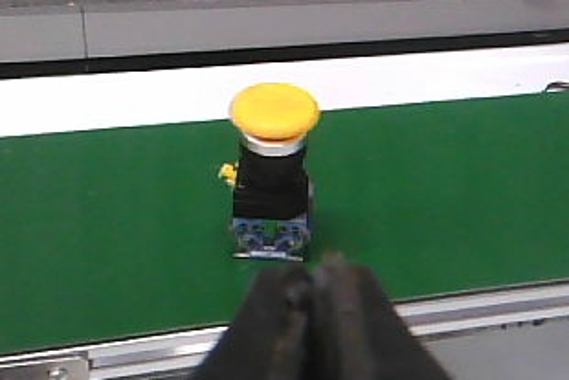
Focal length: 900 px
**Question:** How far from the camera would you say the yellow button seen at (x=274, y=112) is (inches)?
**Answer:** About 14.8 inches.

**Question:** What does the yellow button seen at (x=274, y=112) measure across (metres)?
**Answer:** That'd be about 0.037 metres.

